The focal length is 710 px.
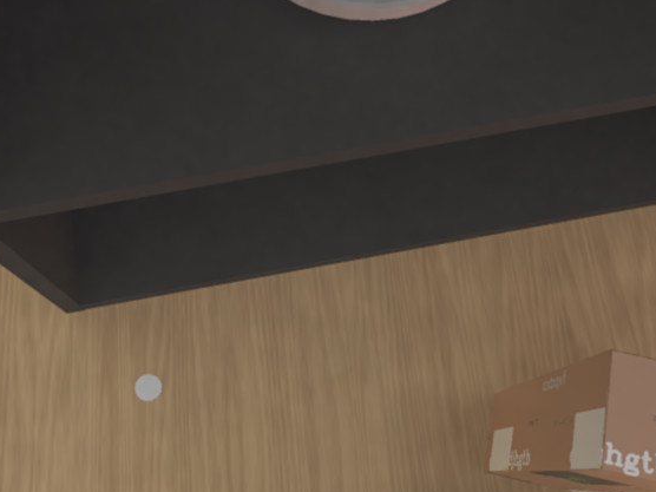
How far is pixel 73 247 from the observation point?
539 millimetres

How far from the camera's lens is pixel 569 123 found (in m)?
0.596

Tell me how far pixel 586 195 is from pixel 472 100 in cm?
24.3

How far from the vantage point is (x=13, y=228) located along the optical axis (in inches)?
15.78

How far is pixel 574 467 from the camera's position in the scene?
36.4 cm

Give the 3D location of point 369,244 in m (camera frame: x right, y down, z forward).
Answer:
(0.031, -0.001, 0.555)

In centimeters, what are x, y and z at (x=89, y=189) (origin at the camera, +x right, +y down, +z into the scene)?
(-11.9, -2.8, 34.7)

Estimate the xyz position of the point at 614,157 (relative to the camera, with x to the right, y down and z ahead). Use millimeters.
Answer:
(226, -71, 589)

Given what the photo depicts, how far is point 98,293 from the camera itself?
531 millimetres

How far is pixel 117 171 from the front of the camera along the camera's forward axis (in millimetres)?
351

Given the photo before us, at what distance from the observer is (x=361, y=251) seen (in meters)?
0.553

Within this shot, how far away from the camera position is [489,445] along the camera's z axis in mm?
523

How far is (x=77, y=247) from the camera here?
1.773 feet

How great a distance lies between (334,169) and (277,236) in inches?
2.85
